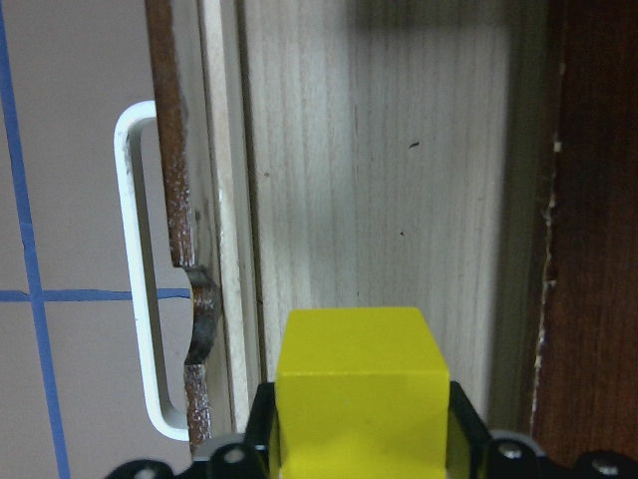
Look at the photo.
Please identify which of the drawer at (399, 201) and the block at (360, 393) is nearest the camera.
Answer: block
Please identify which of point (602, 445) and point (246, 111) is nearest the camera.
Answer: point (602, 445)
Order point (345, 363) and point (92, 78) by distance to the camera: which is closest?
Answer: point (345, 363)
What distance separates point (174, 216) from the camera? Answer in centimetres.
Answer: 16.9
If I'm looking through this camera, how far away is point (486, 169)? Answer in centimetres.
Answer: 23.5
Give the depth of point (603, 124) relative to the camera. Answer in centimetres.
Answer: 14.8
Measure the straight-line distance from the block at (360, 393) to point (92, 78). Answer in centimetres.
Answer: 32.1
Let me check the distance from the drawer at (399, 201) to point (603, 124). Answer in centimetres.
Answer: 10.5
